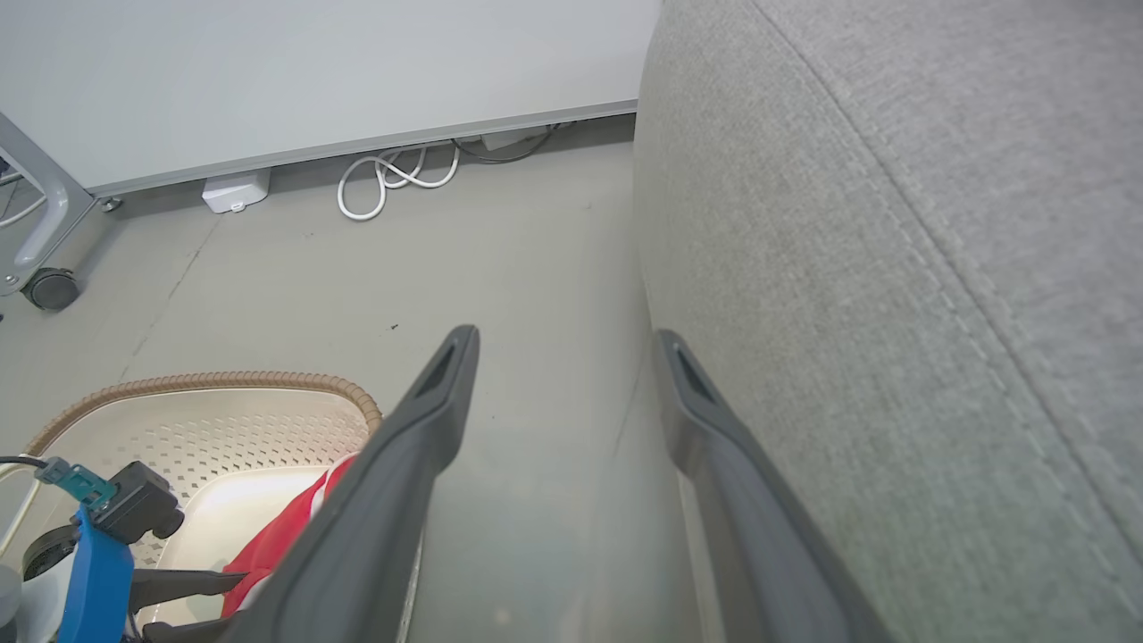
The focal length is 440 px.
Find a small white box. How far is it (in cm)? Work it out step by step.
Location: (237, 191)
Edge pixels: (203, 198), (268, 187)
Apparent span = √((268 - 203)² + (198 - 187)²) = 66 px
Physical span ≈ 9.8 cm
Distance from the camera = focal length · physical span / apparent span = 440 · 9.8 / 66 = 65.3 cm
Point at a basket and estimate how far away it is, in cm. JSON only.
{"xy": [205, 383], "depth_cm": 31.6}
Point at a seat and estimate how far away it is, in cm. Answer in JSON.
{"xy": [893, 269], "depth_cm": 10.8}
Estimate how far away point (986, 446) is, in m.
0.083
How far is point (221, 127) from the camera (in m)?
0.597
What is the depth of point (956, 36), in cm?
12.7
